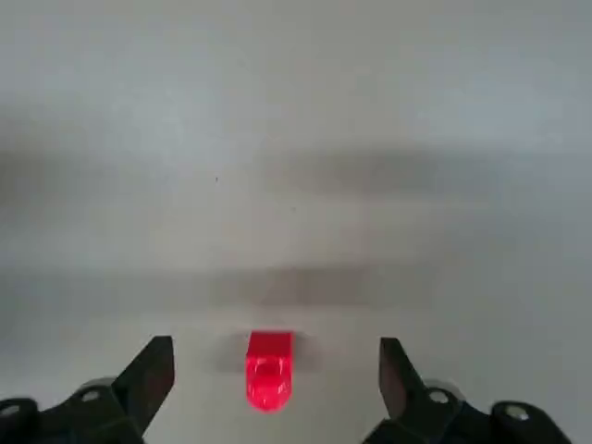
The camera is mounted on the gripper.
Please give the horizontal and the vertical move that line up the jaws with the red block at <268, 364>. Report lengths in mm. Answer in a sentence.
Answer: The gripper is lined up with the red block at <268, 364> once it moves 13 mm to the left and 52 mm down.
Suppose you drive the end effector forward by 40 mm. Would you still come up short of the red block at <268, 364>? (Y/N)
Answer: Y
